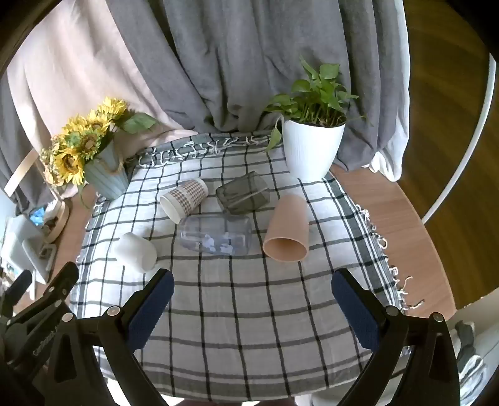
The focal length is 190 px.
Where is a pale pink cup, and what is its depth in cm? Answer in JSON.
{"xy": [286, 237], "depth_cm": 27.8}
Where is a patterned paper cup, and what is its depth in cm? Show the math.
Location: (181, 200)
Edge pixels: (176, 187), (194, 208)
Apparent size = sqrt((194 - 176)^2 + (208 - 187)^2) = 28 px
Actual size: about 5.7 cm
Distance from the camera = focal length * actual size / apparent size = 190 * 5.7 / 28 = 38.7 cm
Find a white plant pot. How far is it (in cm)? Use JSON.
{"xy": [311, 147], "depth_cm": 36.0}
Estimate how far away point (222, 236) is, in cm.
29.8
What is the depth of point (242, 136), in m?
0.529
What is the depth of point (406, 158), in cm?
37.1
